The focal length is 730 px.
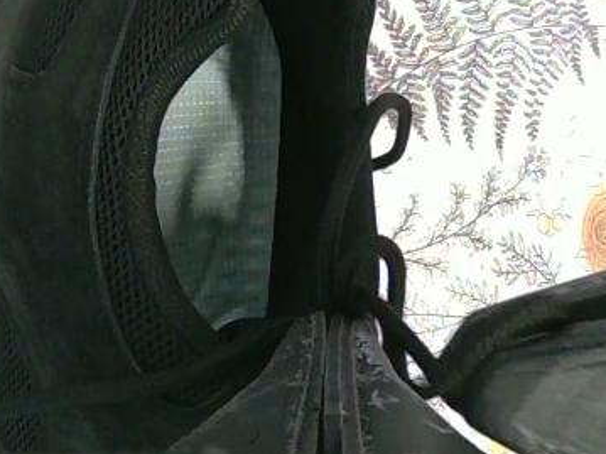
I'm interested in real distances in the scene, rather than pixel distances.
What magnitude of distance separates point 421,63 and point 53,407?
198mm

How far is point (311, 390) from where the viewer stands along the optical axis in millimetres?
100

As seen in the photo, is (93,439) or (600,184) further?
(600,184)

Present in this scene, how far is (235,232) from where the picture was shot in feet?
0.648

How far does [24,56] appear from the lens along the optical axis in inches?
6.07

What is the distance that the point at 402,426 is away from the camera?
0.087 metres

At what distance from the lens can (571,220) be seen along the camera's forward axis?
0.338 meters

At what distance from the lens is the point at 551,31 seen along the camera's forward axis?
1.079 feet

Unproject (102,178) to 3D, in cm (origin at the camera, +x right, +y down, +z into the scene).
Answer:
(-3.7, -0.9, 13.8)

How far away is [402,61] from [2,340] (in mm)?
184

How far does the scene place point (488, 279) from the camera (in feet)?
1.018

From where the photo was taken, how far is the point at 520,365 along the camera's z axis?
0.327 feet

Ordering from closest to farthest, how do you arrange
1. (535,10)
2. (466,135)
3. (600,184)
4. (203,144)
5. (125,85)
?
1. (125,85)
2. (203,144)
3. (466,135)
4. (535,10)
5. (600,184)

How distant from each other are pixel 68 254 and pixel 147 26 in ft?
0.150

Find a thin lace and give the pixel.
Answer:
(117, 385)

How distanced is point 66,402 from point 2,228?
0.038 m

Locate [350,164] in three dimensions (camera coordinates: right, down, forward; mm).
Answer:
(11, -14, 161)

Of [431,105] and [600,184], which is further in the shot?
[600,184]
